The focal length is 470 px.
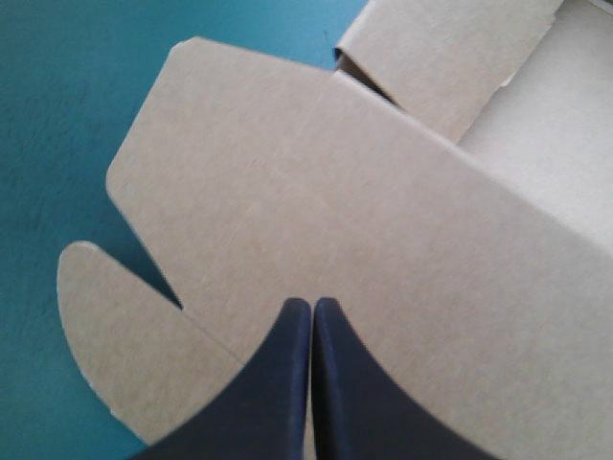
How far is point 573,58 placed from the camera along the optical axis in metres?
0.340

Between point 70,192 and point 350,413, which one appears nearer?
point 350,413

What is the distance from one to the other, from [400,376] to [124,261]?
0.749 ft

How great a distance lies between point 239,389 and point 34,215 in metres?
0.359

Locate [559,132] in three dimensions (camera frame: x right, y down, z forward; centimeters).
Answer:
(17.6, -5.2, 33.1)

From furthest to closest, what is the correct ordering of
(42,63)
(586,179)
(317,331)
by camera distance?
1. (42,63)
2. (586,179)
3. (317,331)

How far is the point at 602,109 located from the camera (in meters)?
0.331

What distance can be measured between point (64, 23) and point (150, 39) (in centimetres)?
8.1

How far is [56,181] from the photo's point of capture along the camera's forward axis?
37.9cm

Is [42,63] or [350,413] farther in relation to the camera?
[42,63]

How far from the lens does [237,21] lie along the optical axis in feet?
1.261

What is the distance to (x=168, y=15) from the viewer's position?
0.394m

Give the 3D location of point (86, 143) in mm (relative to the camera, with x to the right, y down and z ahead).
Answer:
(-175, -52, 382)

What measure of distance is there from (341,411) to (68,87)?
401 millimetres

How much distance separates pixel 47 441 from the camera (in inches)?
13.27

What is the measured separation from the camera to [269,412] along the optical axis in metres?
0.071

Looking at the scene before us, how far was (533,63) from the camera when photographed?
1.126ft

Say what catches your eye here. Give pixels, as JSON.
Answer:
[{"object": "raised wall", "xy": [432, 57]}, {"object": "broad flat panel", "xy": [336, 193]}]
